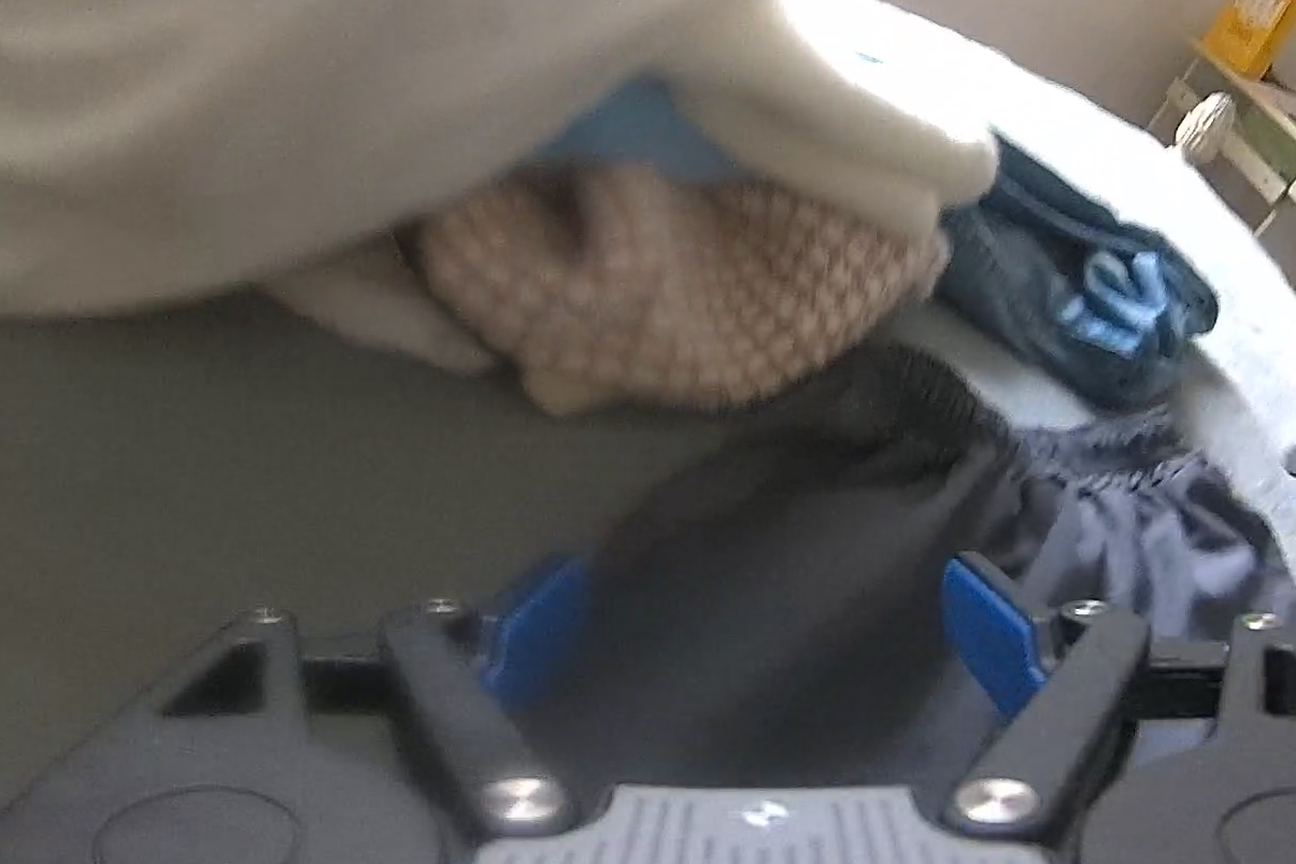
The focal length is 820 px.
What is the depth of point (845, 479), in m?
0.313
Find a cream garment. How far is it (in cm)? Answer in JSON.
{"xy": [326, 22], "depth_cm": 20.8}
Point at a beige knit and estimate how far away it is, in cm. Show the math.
Location: (670, 291)
Edges: (677, 184), (686, 406)
Apparent span = sqrt((686 - 677)^2 + (406 - 184)^2) = 222 px
Physical span: about 8.4 cm
Depth = focal length * physical span / apparent span = 820 * 8.4 / 222 = 31.0 cm
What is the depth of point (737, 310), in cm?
32.1
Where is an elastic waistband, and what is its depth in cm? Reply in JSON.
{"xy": [940, 397], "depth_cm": 34.5}
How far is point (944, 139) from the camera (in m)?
0.337
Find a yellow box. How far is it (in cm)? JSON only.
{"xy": [1256, 16], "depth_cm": 153.6}
